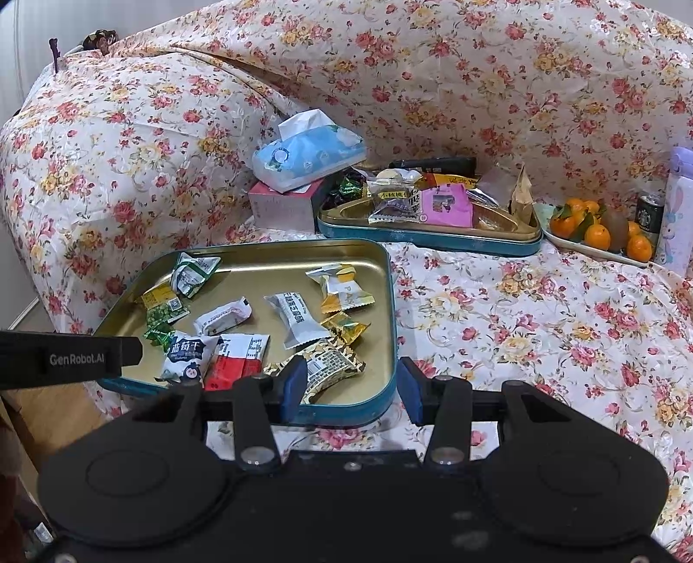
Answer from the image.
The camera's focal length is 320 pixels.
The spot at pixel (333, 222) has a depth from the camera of 40.9 centimeters.
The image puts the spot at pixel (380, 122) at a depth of 49.0 centimeters.
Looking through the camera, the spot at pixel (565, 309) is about 29.0 centimeters away.
